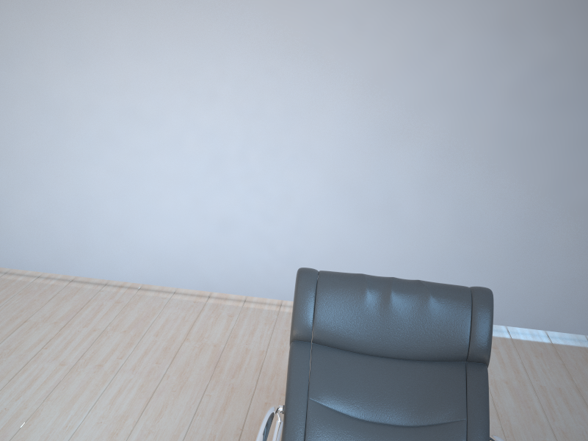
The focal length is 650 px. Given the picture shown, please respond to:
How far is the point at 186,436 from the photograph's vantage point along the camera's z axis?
2982mm

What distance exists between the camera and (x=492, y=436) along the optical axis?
2.23 m

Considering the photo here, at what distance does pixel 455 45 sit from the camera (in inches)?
151

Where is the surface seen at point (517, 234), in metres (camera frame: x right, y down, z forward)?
(1.38, 0.09, 4.10)

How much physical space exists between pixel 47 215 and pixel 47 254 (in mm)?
290

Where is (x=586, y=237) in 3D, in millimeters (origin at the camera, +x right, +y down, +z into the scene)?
(1786, 107, 4065)

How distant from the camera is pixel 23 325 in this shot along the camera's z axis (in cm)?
387

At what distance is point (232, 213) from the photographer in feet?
14.0

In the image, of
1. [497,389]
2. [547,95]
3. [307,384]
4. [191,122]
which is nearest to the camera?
[307,384]

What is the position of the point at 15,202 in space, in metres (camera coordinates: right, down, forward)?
(-1.92, -0.12, 4.42)

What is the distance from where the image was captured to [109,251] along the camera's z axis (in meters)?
4.45

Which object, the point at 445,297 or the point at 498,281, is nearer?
the point at 445,297

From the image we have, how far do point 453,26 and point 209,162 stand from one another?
168 cm

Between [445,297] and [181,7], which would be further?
[181,7]

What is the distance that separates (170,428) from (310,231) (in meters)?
1.67

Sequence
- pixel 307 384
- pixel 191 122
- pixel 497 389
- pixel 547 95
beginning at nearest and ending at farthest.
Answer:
pixel 307 384, pixel 497 389, pixel 547 95, pixel 191 122

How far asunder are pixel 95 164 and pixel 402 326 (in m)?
2.65

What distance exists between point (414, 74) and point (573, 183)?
1.16m

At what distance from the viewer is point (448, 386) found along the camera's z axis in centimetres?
229

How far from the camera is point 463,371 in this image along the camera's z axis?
234 cm

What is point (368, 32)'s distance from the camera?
12.6 ft

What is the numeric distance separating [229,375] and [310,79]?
181 cm
